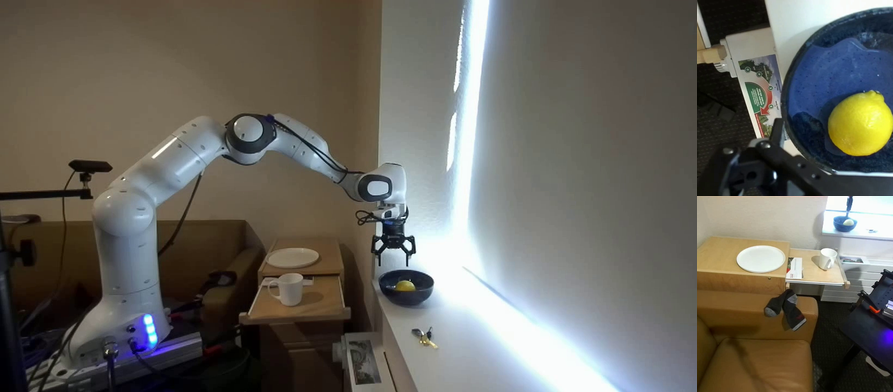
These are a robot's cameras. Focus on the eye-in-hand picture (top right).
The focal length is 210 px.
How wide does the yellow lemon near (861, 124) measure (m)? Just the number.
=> 0.077
